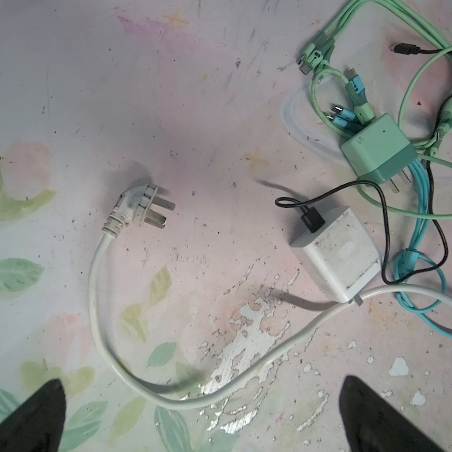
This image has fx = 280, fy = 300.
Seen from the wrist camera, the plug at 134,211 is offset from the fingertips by 5.3cm left.
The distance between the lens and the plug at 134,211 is 23.6cm.
